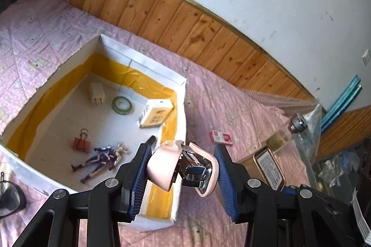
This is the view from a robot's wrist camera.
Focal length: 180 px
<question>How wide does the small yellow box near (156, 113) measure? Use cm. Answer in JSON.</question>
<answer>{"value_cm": 6.2}</answer>
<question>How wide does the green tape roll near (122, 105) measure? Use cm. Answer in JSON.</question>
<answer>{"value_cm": 5.1}</answer>
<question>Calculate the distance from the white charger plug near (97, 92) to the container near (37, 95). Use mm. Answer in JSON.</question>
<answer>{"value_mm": 181}</answer>
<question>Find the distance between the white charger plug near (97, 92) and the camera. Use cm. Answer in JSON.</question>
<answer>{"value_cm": 36.7}</answer>
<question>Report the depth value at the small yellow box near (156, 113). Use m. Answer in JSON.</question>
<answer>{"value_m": 0.374}</answer>
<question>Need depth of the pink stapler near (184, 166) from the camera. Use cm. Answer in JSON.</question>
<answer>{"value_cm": 10.7}</answer>
